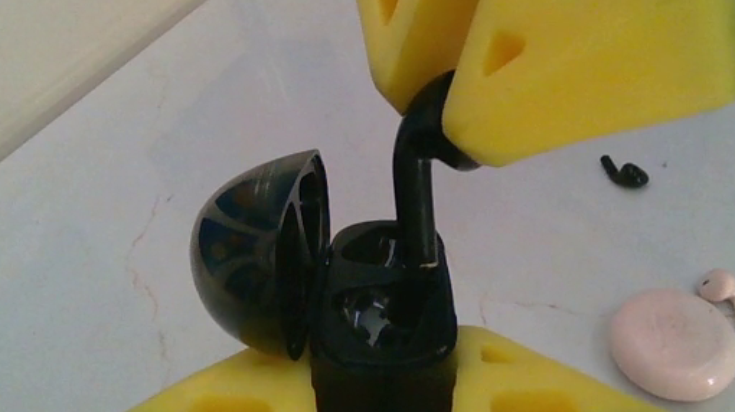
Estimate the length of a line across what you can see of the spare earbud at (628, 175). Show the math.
Actual size ≈ 2.7 cm
Endpoints: (602, 167), (647, 182)
Size in pixels = sqrt((647 - 602)^2 + (182 - 167)^2) = 47 px
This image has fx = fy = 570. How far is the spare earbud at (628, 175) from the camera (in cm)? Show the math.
Distance = focal length * actual size / size in pixels = 570 * 2.7 / 47 = 32.7 cm
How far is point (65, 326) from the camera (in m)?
0.341
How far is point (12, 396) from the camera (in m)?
0.308
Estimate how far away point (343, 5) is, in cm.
63.9
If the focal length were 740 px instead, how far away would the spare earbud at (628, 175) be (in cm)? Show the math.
Distance = focal length * actual size / size in pixels = 740 * 2.7 / 47 = 42.5 cm
